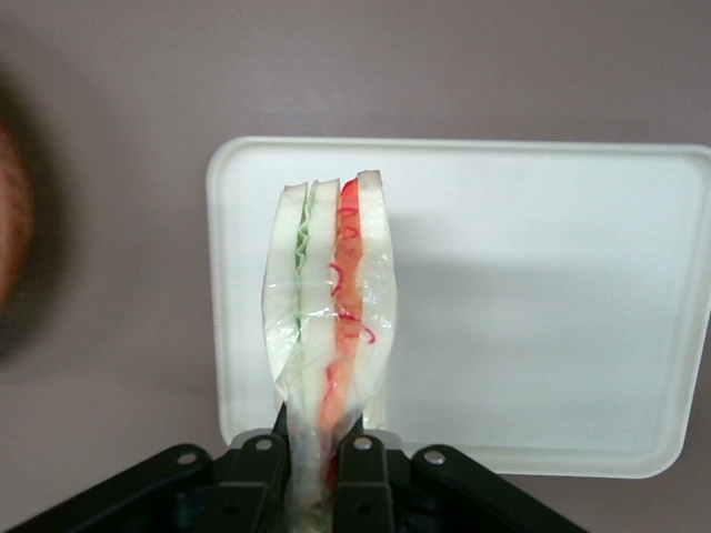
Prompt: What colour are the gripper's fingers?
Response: The gripper's fingers are black.

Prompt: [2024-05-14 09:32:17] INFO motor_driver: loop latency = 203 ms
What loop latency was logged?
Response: 203 ms

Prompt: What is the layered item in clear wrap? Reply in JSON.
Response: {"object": "sandwich"}

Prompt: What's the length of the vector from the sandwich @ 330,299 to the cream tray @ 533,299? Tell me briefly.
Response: 23.6 cm or so.

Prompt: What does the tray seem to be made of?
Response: The tray seems to be made of plastic.

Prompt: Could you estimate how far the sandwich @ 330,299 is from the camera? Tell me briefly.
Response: The camera is 15.4 cm from the sandwich @ 330,299.

